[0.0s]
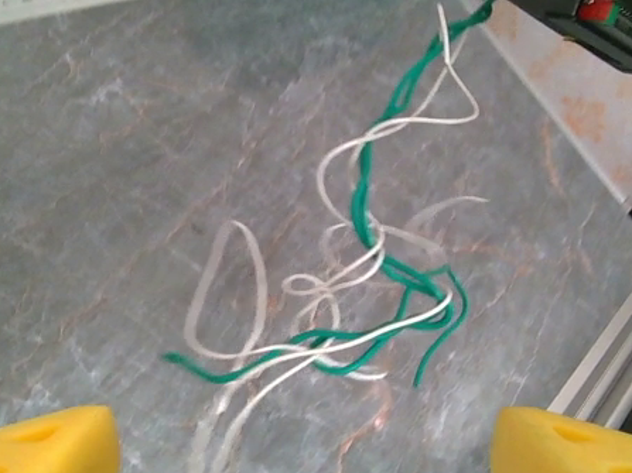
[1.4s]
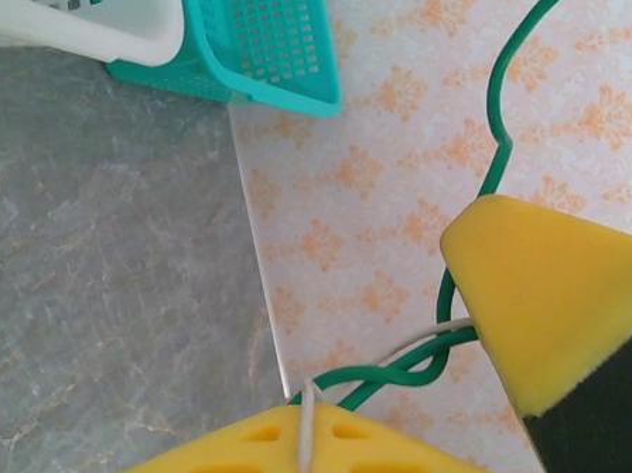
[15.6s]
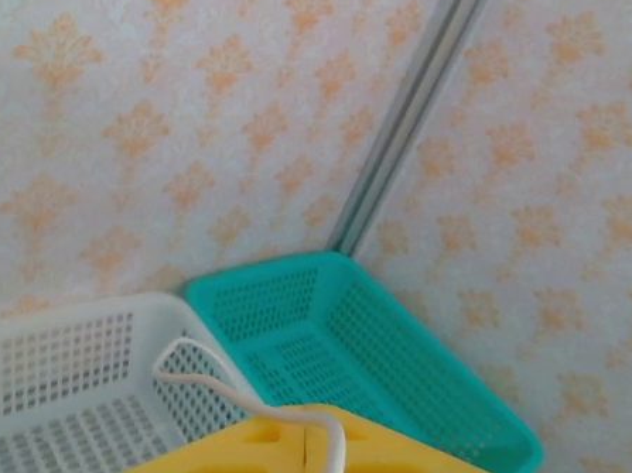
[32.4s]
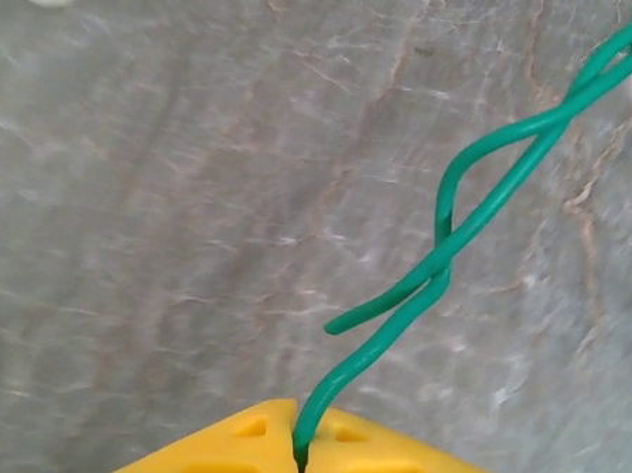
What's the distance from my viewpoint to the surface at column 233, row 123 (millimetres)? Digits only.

242

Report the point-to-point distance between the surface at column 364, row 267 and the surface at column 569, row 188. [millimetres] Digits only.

84

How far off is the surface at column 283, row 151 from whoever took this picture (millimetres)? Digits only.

234

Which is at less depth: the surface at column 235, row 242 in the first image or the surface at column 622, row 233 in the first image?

surface at column 235, row 242 in the first image

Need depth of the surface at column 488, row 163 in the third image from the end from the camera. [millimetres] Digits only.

560

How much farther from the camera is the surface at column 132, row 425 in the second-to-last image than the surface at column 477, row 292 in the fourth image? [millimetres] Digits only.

340

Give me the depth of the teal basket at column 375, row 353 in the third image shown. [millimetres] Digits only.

719

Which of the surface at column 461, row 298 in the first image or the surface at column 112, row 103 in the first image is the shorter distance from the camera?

surface at column 112, row 103 in the first image

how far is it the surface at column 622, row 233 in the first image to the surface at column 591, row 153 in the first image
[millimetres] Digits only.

133

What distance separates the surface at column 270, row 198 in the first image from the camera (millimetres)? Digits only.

353

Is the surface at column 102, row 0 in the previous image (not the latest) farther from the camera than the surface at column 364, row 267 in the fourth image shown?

Yes.

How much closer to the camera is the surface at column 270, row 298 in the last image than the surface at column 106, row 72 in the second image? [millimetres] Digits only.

187

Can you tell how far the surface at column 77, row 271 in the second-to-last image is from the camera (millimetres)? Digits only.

498

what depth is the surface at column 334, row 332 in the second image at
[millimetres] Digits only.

644

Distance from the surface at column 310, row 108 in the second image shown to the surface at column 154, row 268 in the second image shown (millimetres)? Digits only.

189

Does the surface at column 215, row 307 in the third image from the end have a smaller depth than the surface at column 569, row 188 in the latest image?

No.

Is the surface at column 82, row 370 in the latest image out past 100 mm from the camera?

Yes.

